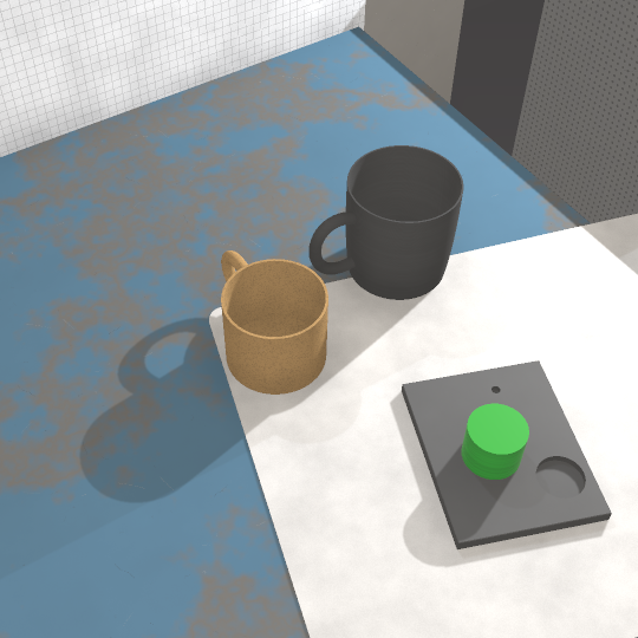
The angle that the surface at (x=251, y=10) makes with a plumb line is 0°.
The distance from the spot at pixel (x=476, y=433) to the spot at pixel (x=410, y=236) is 6.4in.
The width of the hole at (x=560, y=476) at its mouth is 1.3in.
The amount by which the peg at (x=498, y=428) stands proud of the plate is 1.3in.
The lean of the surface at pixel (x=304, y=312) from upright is 0°.
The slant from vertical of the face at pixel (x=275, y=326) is 90°.
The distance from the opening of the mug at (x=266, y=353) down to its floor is 2.5in.
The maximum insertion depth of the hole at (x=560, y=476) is 0.2in.
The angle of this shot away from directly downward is 41°.
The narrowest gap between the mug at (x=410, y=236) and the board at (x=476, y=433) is 3.4in.
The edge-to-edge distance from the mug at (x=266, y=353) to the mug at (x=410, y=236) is 1.0in.
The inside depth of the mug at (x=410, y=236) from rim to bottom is 3.4in.
